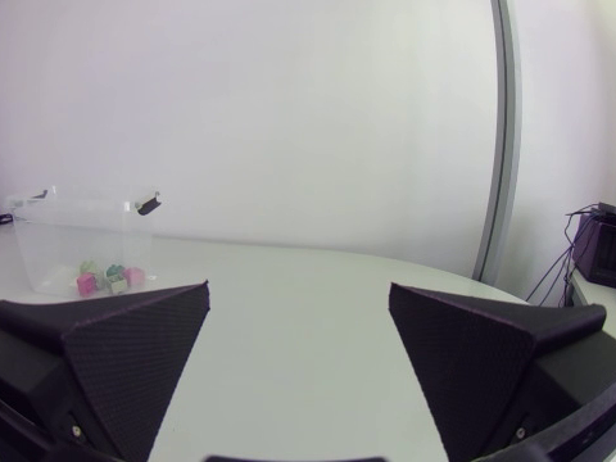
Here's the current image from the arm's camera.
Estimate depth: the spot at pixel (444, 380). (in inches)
Looking through the camera, the spot at pixel (444, 380) is about 2.7 in away.
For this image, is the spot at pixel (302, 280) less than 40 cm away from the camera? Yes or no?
No.
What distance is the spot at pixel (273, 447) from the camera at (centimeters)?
The estimated depth of the spot at pixel (273, 447) from the camera is 21.6 cm.
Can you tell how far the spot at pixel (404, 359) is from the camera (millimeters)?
Looking through the camera, the spot at pixel (404, 359) is about 361 mm away.
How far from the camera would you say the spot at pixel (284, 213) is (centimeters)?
The spot at pixel (284, 213) is at a depth of 80.4 cm.
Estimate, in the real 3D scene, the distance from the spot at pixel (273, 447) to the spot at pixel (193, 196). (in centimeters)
The spot at pixel (193, 196) lies at a distance from the spot at pixel (273, 447) of about 68.6 cm.
